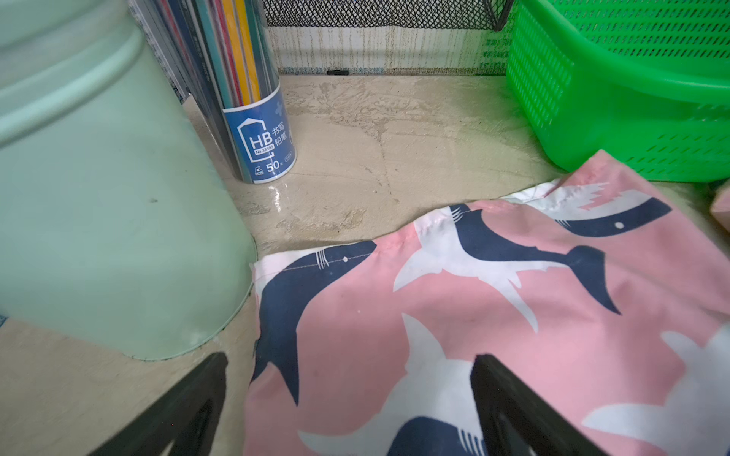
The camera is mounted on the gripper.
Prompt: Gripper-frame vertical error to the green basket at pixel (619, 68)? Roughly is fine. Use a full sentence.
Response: For the arm to point straight at the green basket at pixel (619, 68), its up/down shift in the gripper's own frame is 4 inches up.

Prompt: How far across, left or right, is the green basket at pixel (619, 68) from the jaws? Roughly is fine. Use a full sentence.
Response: To be in line with the green basket at pixel (619, 68), the fingertips should slide 6 inches to the right.

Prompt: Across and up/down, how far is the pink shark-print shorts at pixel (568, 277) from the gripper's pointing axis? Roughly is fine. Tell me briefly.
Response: You'd move 6 inches to the right and 1 inch down.

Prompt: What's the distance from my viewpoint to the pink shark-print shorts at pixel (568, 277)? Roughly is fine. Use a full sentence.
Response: The distance from the camera to the pink shark-print shorts at pixel (568, 277) is 7 inches.

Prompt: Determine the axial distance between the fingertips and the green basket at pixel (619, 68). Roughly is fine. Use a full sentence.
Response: Looking down the gripper's axis, the fingertips are behind the green basket at pixel (619, 68) by 4 inches.

